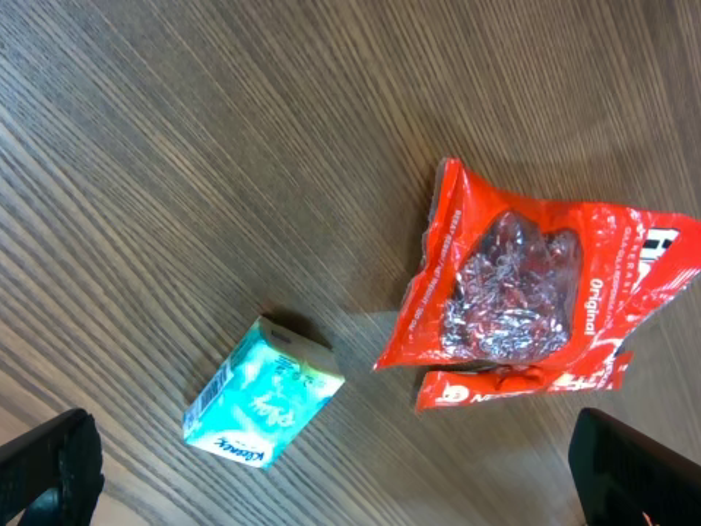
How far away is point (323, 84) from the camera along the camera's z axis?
0.198 meters

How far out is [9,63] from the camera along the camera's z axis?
166 millimetres

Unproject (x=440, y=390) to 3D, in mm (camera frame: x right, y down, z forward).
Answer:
(53, 75, 280)

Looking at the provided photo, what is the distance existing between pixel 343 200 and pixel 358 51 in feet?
0.213

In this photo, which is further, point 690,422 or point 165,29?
point 690,422

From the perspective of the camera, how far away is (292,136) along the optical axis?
0.672 ft

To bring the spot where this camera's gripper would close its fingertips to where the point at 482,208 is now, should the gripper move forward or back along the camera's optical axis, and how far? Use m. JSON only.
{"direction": "forward", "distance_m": 0.115}

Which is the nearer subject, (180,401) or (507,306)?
(507,306)

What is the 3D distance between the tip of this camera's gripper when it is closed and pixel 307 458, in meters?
0.225

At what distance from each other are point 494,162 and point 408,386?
0.142 meters

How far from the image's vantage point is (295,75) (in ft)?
0.635

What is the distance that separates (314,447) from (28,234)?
200 millimetres

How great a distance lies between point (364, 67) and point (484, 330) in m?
0.133

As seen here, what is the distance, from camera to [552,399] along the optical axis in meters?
0.335

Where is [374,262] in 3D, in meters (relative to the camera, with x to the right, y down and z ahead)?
(0.012, 0.000, 0.245)

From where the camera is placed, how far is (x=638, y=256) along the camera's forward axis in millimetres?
248

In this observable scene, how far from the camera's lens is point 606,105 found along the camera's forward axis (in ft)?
0.781

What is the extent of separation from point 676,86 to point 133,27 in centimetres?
25.5

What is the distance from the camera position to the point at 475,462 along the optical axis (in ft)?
1.134

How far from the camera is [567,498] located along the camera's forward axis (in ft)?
1.317

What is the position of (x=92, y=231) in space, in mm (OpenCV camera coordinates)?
(-112, -14, 201)

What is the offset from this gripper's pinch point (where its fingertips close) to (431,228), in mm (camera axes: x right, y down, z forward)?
(41, -49, 121)

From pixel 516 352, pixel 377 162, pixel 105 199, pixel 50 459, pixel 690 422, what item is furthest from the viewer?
pixel 690 422

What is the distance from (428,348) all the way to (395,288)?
1.52 inches

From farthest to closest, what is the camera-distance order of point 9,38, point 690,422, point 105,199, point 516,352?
point 690,422 → point 516,352 → point 105,199 → point 9,38

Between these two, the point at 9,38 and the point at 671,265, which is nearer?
the point at 9,38

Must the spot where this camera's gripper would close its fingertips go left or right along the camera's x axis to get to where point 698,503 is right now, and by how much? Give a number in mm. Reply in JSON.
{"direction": "right", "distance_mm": 50}
